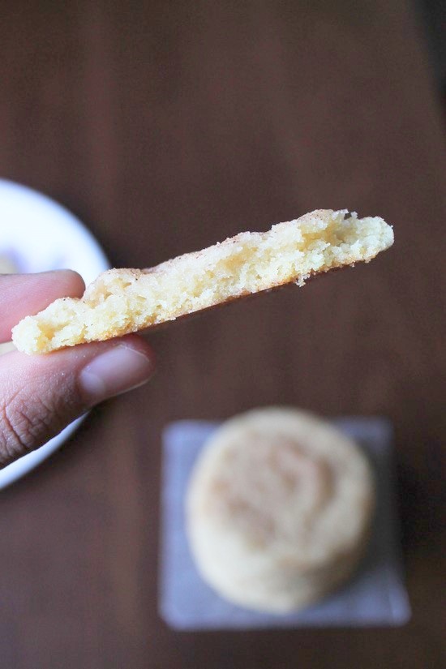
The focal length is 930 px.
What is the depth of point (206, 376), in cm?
39.0
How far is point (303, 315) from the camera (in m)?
0.395
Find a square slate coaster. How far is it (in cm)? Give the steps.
Pixel: (332, 611)
Edge pixels: (161, 541), (400, 558)
Size in pixels = √((400 − 161)² + (558 − 541)²) = 240 px
Real size ≈ 9.8 cm
Depth = focal length × real size / size in pixels = 930 × 9.8 / 240 = 38.0 cm
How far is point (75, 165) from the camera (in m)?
0.411
